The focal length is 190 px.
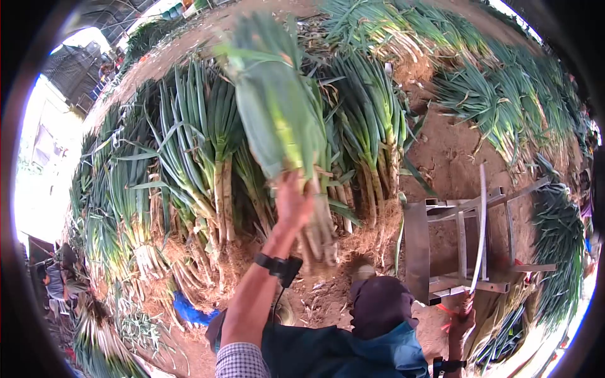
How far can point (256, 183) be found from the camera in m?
0.659

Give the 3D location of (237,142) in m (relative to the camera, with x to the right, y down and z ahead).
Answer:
(-0.260, -0.184, 0.631)

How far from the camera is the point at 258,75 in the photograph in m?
0.454

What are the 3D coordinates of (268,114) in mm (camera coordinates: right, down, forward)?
(-113, -211, 470)

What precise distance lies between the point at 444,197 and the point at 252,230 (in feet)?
2.934

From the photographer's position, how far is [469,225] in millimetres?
761

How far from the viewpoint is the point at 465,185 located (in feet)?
2.587

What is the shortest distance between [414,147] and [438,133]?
0.207m

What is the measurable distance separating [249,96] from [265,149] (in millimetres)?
172

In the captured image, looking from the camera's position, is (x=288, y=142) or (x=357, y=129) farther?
(x=357, y=129)

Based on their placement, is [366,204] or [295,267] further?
[366,204]

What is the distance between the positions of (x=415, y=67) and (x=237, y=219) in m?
1.256

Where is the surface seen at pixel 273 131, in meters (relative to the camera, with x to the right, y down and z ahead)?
(-0.099, -0.164, 0.475)

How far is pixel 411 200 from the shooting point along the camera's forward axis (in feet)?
2.603

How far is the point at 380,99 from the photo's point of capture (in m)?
0.700

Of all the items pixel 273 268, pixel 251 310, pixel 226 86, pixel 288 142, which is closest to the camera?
pixel 251 310

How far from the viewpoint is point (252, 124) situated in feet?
1.642

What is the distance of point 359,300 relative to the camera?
33.1 cm

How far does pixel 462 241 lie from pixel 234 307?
0.750 meters

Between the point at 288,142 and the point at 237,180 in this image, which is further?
the point at 237,180

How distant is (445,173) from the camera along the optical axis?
818 mm

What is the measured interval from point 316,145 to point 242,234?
38.3 cm

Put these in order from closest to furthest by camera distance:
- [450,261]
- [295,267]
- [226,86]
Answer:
[295,267] < [226,86] < [450,261]
